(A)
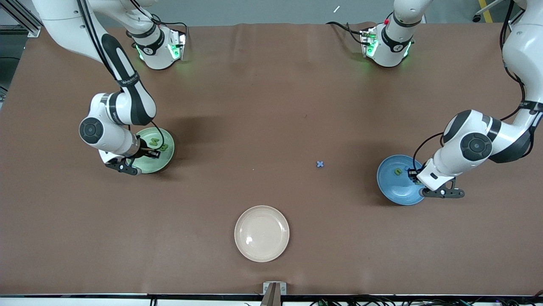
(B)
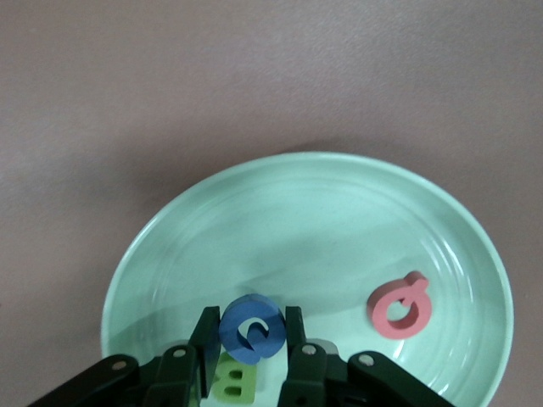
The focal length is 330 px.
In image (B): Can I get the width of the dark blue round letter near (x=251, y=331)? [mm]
approximately 30 millimetres

